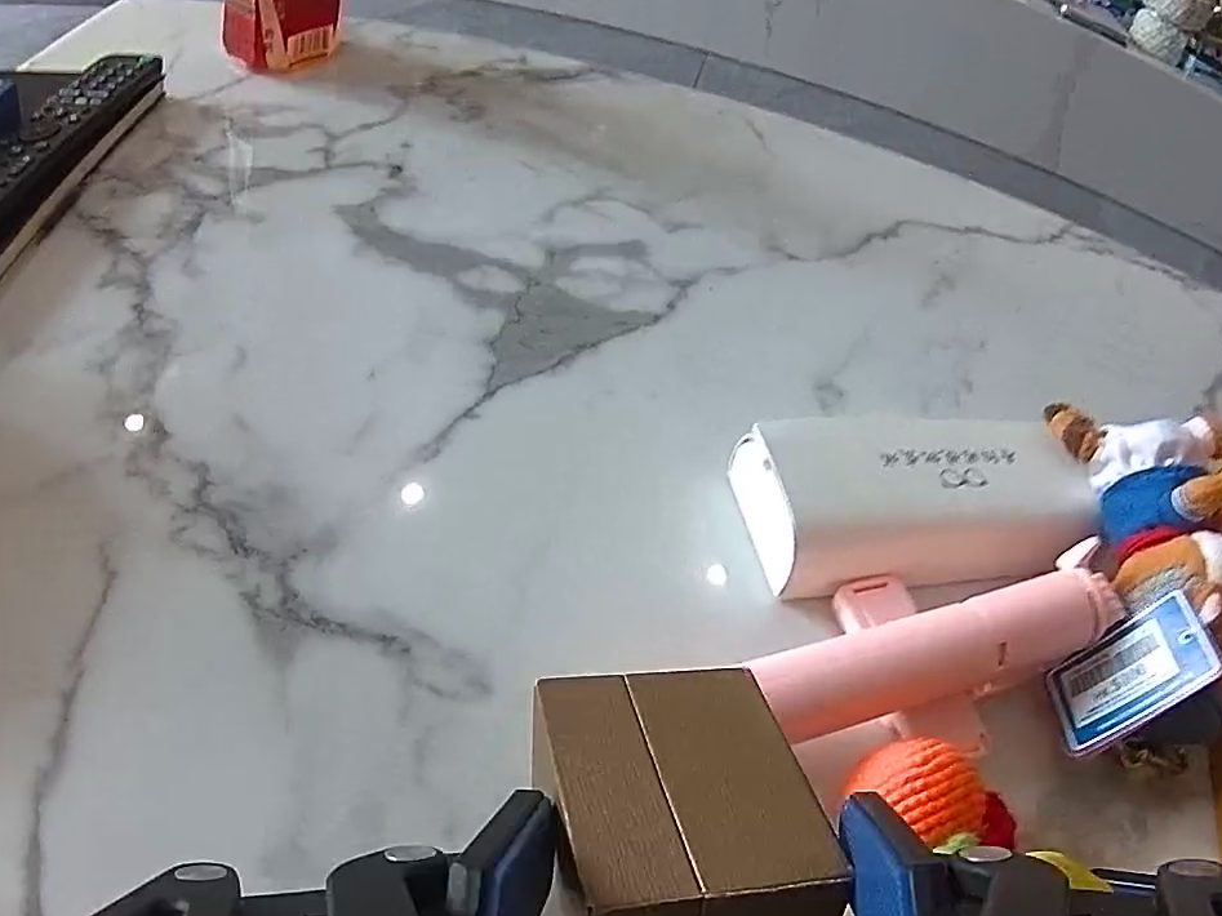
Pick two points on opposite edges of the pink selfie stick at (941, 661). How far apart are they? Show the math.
Actual size ≈ 2.8 cm
Edge pixels: (927, 610), (952, 696)
Size in the image = √((952 - 927)² + (696 - 610)²) = 90 px
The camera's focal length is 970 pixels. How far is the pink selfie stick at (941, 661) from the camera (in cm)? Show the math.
Distance from the camera = focal length · actual size / size in the image = 970 · 2.8 / 90 = 30.2 cm
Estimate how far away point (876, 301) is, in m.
0.46
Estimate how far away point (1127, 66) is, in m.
1.48
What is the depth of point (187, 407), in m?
0.32
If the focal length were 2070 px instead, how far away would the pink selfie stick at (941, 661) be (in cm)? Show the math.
Distance from the camera = focal length · actual size / size in the image = 2070 · 2.8 / 90 = 64.4 cm
